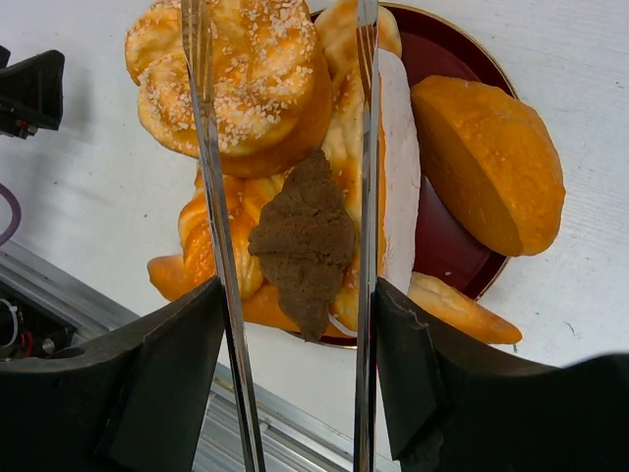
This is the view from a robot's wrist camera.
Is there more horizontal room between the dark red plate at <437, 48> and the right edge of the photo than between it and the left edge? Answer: no
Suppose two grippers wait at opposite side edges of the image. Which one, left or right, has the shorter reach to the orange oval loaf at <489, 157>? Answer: right
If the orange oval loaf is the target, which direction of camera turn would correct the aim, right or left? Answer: right
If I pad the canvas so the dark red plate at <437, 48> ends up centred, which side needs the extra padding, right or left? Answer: right
